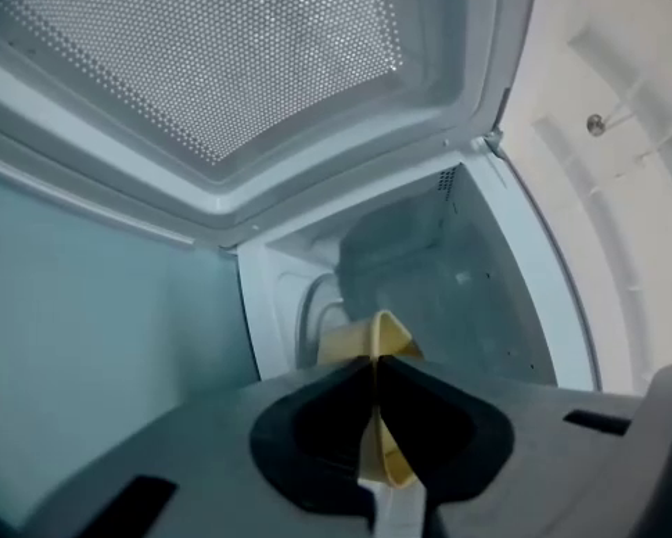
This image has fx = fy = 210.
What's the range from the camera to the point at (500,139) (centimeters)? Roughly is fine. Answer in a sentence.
The point at (500,139) lies at roughly 10 cm from the camera.
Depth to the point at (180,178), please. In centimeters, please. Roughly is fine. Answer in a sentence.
The z-distance from the camera to the point at (180,178) is 10 cm.
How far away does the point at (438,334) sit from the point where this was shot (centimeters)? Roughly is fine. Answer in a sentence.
The point at (438,334) appears at a camera distance of 34 cm.
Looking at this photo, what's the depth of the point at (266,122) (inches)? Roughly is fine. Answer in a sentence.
The distance from the camera to the point at (266,122) is 4 in.
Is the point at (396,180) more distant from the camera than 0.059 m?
Yes.
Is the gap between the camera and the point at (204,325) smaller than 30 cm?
Yes.
